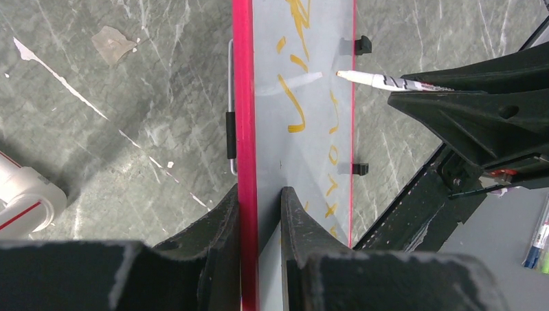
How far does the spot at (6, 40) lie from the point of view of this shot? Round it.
0.26 metres.
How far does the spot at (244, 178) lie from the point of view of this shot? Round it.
0.11 metres.
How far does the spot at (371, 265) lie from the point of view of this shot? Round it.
0.03 metres.
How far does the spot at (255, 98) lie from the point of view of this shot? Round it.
0.11 metres.
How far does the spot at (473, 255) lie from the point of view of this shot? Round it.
0.49 metres.
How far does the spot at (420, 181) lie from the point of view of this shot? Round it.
0.43 metres.
